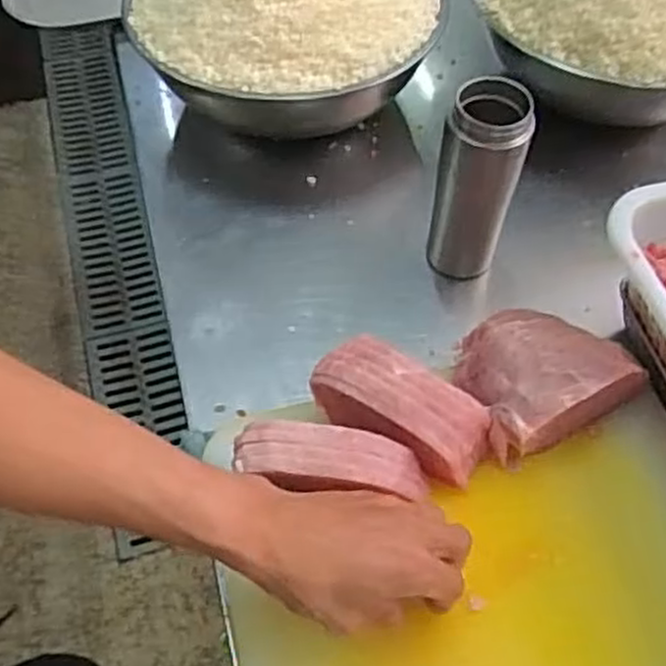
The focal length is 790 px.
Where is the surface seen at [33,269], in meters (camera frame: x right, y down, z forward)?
(-0.724, -0.154, 1.903)

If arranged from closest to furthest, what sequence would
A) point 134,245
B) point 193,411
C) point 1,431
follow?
point 1,431 < point 193,411 < point 134,245

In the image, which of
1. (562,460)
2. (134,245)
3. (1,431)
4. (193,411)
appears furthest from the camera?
(134,245)

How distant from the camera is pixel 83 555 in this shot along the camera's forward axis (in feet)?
4.858

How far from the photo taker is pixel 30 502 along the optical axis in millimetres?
402

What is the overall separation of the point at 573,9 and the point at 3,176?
1.721 metres

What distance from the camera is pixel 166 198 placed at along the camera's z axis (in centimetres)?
76.8

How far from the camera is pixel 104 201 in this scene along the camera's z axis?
6.503 feet

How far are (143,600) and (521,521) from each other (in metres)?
1.055

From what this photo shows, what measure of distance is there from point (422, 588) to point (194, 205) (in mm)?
457

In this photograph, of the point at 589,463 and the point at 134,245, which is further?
the point at 134,245

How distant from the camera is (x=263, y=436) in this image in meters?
0.522

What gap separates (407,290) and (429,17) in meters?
0.272

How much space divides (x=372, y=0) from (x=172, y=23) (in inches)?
7.18

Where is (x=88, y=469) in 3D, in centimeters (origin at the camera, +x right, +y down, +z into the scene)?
(-12.3, 6.9, 39.9)

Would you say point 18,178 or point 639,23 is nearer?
point 639,23

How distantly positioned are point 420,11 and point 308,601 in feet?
1.801

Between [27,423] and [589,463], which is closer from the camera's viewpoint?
[27,423]

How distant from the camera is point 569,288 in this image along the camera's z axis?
0.710m

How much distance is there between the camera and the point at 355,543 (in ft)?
1.434

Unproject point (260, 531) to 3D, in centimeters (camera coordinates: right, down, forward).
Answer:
(-3.9, 10.7, 42.6)

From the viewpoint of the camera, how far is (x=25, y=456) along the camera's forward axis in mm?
389

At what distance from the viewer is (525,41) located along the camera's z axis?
726 millimetres
